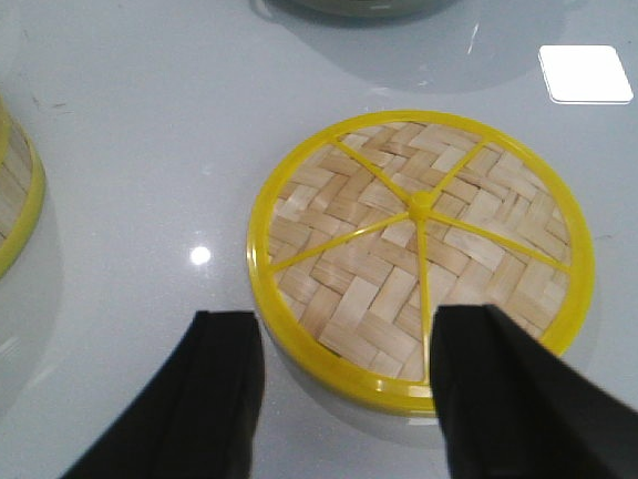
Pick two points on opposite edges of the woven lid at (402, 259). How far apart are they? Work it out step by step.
Real size: about 21.6 cm
Endpoints: (266, 323), (563, 185)
Apparent size = sqrt((563 - 266)^2 + (323 - 185)^2) = 327 px
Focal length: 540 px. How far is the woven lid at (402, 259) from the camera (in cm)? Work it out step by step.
Distance = focal length * real size / apparent size = 540 * 21.6 / 327 = 35.7 cm
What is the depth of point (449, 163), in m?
0.364
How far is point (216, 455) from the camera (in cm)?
7.4
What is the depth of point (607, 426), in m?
0.073
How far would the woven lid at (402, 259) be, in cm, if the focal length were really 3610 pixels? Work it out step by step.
Distance = focal length * real size / apparent size = 3610 * 21.6 / 327 = 238.5 cm
